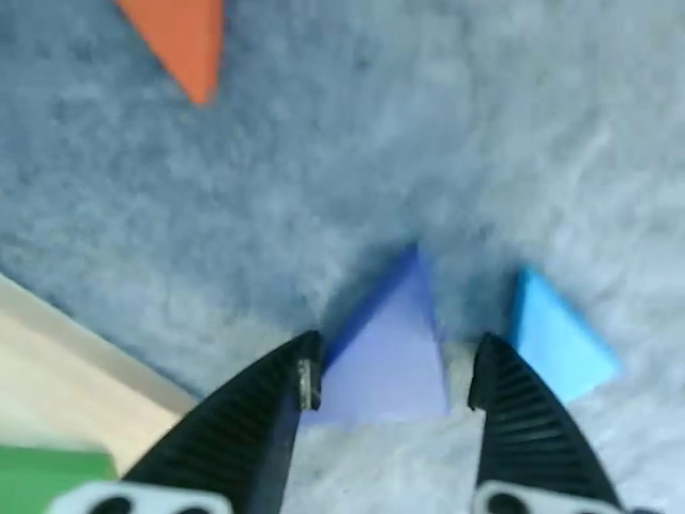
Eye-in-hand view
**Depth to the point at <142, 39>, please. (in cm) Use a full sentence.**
The camera is separated from the point at <142, 39> by 9.5 centimeters.

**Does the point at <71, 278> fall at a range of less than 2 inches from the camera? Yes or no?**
No

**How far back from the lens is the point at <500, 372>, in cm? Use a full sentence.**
The point at <500, 372> lies at roughly 10.4 centimeters from the camera.

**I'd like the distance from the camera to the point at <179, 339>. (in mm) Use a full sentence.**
Along the camera's viewing axis, the point at <179, 339> is 127 millimeters out.

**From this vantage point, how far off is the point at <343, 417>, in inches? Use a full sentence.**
The distance between the lens and the point at <343, 417> is 4.8 inches.

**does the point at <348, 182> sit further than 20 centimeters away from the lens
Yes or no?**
No

